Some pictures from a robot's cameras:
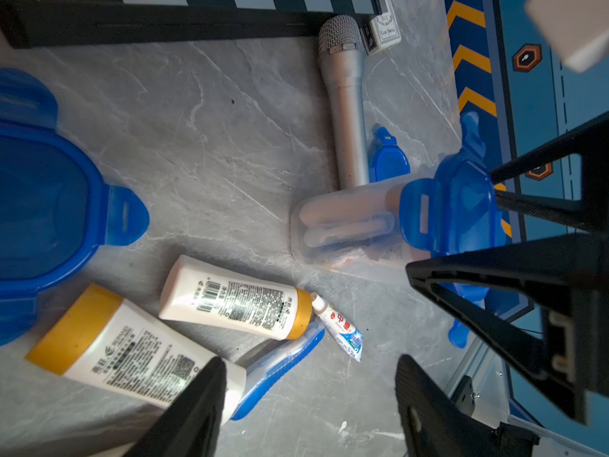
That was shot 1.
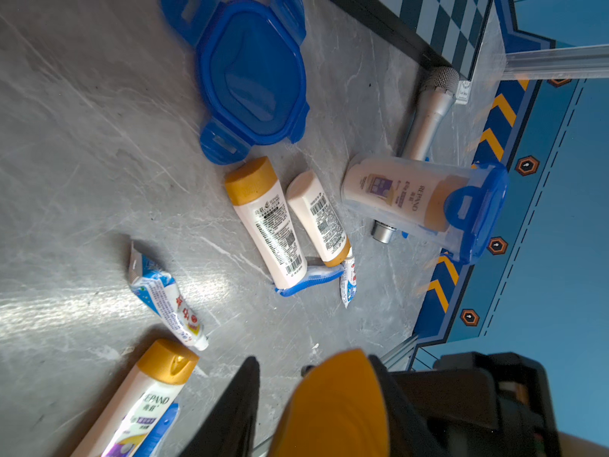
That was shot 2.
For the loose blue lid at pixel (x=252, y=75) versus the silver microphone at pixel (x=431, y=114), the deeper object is the silver microphone.
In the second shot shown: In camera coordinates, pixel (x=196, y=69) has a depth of 6.5 inches.
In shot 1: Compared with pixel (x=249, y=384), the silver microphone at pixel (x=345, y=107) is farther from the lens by 2.2 inches.
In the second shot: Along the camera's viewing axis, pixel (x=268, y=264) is 9.3 inches out.
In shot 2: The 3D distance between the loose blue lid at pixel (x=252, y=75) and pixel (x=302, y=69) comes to 1.8 inches.
